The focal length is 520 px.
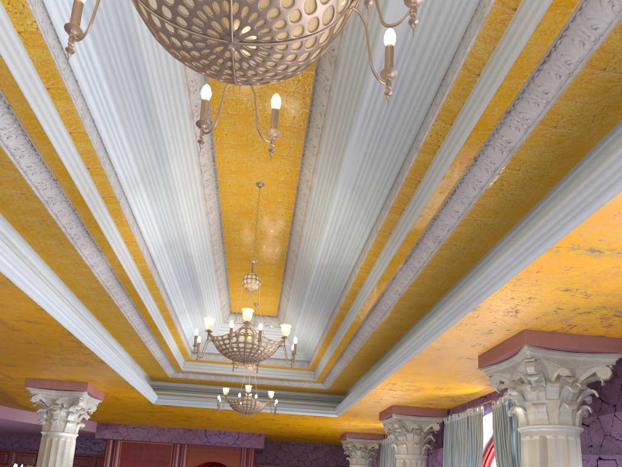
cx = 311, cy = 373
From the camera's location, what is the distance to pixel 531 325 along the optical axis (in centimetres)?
491

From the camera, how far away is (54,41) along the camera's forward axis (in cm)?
320

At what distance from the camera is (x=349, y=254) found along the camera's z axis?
20.1 ft

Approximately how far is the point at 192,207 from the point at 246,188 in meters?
0.68

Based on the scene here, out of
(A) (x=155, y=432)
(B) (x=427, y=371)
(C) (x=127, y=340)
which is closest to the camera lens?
(B) (x=427, y=371)

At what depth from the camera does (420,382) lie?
25.0 ft

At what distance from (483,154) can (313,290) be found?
13.9 feet

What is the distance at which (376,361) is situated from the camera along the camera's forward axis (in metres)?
8.78

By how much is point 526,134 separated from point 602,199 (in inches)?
25.6

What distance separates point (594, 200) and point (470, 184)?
1.06 meters

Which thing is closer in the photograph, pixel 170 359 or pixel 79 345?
pixel 79 345

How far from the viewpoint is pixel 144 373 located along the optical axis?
10.8 metres

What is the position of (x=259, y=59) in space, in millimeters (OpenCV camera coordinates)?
(-158, -964, 1597)

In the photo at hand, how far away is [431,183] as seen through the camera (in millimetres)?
3983

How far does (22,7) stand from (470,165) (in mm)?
2860

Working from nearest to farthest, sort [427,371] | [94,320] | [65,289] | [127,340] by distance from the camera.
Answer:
[65,289] < [427,371] < [94,320] < [127,340]

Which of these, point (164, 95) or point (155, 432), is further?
point (155, 432)

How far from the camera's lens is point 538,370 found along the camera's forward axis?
5.08 m

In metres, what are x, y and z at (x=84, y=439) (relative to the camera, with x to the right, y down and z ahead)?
(-7.66, 2.24, 17.55)

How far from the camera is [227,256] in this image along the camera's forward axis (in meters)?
7.76

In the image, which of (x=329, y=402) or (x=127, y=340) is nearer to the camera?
(x=127, y=340)

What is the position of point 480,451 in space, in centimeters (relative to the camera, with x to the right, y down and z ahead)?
(261, 120, 799)

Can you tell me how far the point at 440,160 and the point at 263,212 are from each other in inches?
122
